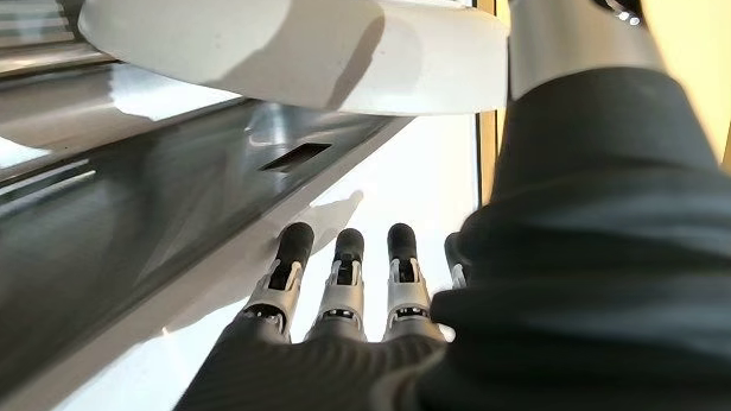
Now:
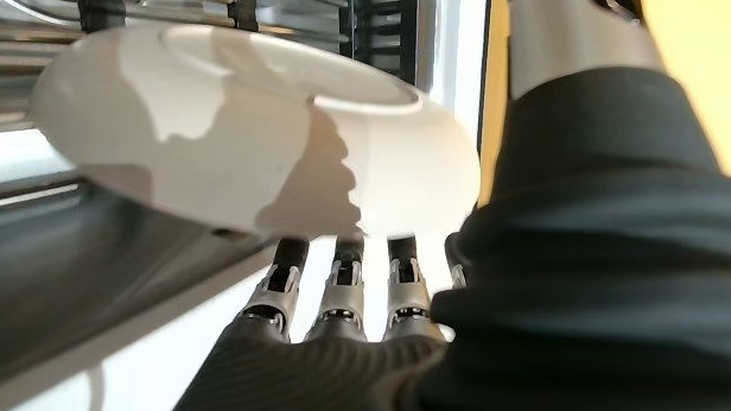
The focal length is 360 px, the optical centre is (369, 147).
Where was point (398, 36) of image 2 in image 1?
out of view
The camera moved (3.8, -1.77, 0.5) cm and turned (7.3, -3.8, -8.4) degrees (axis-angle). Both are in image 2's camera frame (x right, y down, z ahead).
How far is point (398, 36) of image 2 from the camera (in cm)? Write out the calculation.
Match in image 1: out of view, so can't triangulate
Depth ~ 33.5 cm
